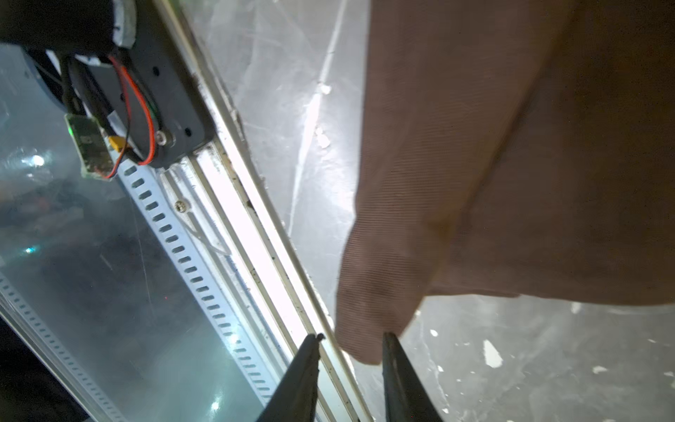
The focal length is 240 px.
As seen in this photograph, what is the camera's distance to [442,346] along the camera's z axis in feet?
0.644

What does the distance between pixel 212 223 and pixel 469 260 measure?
20.8cm

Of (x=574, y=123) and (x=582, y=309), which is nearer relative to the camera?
(x=574, y=123)

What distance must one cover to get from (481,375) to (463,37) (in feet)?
0.746

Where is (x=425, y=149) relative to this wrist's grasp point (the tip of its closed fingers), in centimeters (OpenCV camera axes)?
(4.1, -7.9, 2.1)

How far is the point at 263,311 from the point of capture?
0.769 ft

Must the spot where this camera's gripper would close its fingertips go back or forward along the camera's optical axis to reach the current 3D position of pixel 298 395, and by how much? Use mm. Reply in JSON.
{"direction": "back", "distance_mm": 31}

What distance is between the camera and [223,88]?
0.169 meters

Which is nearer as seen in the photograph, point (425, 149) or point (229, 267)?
point (425, 149)

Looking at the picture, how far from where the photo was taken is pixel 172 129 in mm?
179

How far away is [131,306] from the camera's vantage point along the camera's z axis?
0.945ft

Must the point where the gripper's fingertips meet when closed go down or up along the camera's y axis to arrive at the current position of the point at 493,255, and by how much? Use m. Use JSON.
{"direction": "up", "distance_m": 0.025}

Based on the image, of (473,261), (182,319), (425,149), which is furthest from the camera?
(182,319)

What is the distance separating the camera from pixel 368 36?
0.440ft

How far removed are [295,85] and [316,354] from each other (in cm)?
14.5

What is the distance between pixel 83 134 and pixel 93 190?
0.083 m

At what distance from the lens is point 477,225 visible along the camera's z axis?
0.148 metres

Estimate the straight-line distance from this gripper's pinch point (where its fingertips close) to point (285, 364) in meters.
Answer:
0.195

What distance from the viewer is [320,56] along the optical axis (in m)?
0.146

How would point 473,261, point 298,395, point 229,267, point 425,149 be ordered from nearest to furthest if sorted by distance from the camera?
point 298,395 → point 425,149 → point 473,261 → point 229,267

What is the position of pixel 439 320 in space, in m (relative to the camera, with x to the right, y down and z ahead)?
(0.080, 0.081, 0.188)

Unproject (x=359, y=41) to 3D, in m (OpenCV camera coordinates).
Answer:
(0.012, -0.092, 0.138)

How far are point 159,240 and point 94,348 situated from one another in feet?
0.902

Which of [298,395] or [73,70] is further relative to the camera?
[73,70]

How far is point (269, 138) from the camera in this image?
6.83 inches

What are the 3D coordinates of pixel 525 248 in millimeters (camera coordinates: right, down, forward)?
(113, 21, 144)
